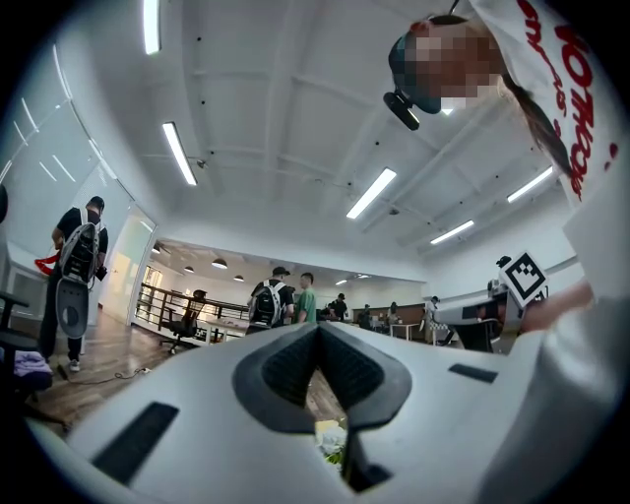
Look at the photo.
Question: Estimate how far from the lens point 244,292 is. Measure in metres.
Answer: 4.63

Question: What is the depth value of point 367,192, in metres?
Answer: 2.11

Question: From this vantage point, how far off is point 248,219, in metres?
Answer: 3.32

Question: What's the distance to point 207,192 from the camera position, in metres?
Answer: 3.18

